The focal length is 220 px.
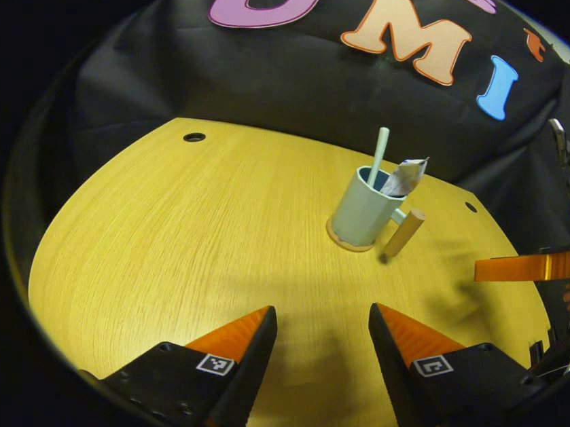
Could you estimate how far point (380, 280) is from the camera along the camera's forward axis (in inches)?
10.32

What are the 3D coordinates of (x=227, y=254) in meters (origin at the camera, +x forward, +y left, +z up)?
(0.251, 0.071, -0.055)

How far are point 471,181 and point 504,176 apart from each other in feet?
0.485

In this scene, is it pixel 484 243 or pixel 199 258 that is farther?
pixel 484 243

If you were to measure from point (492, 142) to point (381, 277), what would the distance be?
0.723 meters

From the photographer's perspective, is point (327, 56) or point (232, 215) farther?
point (327, 56)

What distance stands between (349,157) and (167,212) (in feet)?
1.520

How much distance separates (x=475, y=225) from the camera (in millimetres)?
434

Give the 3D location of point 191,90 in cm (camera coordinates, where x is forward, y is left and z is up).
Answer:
(45.9, 27.3, 36.8)

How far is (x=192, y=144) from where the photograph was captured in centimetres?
42.5

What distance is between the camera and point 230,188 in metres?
0.344

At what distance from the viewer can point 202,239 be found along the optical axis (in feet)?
0.847

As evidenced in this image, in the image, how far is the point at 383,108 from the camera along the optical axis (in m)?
0.477

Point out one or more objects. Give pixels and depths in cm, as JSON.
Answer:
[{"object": "mint ceramic cup", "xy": [361, 211], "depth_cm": 26.4}]

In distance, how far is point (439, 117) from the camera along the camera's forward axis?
458mm

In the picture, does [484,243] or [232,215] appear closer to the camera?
[232,215]

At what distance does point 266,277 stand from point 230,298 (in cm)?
5.1

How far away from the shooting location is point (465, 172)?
566 millimetres
